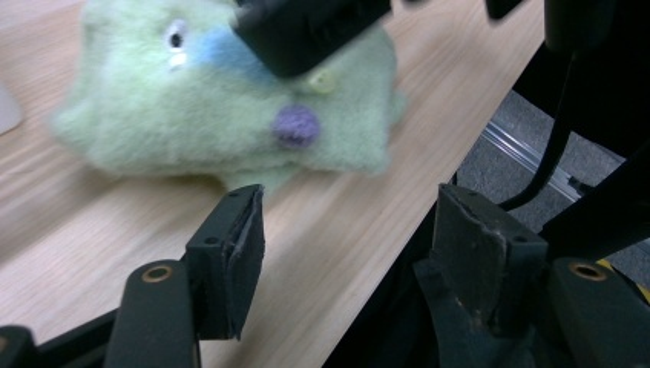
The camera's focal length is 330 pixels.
Query: Does the point at column 296, row 261 appear deeper in the image than the point at column 506, row 244?
Result: Yes
Query: Does the point at column 45, row 45 appear deeper in the image than the point at column 514, row 66?
Result: No
Query: Does the point at column 178, row 152 appear deeper in the image than the point at column 226, row 299?
Result: Yes
